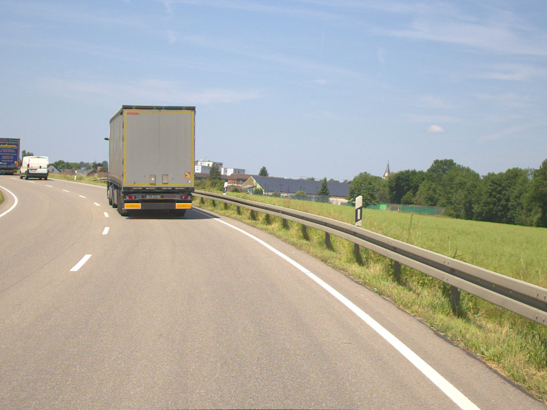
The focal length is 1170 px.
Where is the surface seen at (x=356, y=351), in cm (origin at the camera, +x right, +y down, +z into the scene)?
(74, 130, 1054)

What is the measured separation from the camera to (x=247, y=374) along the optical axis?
9208mm

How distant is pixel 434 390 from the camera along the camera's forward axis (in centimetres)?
859

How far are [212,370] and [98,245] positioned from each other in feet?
54.7

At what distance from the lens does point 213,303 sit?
14.4 meters

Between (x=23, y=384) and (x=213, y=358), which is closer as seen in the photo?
(x=23, y=384)

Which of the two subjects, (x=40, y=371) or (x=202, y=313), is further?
(x=202, y=313)

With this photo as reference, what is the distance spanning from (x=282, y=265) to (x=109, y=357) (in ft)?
34.9

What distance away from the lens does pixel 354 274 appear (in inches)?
729

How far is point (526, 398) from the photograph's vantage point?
820 cm

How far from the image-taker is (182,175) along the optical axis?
4029 cm

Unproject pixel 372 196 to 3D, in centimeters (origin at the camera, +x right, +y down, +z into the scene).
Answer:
(181, -16, 2150)

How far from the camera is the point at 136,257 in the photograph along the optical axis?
880 inches

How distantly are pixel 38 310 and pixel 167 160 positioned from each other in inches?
1056

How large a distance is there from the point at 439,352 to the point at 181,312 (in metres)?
3.88

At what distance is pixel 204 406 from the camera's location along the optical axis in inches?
311

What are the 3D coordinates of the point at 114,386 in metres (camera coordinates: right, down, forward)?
(-1.17, 1.33, 8.60)

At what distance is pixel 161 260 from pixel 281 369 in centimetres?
1223

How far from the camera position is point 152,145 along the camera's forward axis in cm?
4007

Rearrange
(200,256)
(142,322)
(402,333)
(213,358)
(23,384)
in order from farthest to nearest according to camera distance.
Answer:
(200,256) > (142,322) > (402,333) > (213,358) > (23,384)

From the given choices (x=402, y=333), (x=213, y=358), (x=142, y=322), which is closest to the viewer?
(x=213, y=358)

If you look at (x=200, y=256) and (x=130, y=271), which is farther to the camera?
(x=200, y=256)

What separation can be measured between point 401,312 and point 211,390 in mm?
5393
